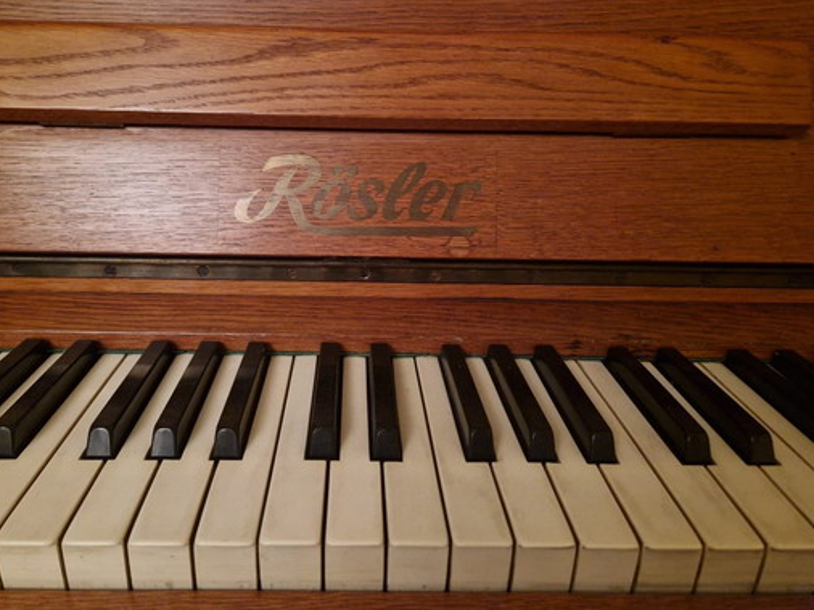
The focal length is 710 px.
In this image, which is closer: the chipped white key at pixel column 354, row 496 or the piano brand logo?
the chipped white key

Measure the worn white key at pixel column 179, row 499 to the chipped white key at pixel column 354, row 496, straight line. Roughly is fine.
around 0.08 m

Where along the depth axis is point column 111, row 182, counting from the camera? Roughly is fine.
around 0.41 m

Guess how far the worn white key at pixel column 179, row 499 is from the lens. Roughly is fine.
around 0.31 m

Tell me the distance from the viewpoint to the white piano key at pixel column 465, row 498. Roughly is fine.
around 0.32 m

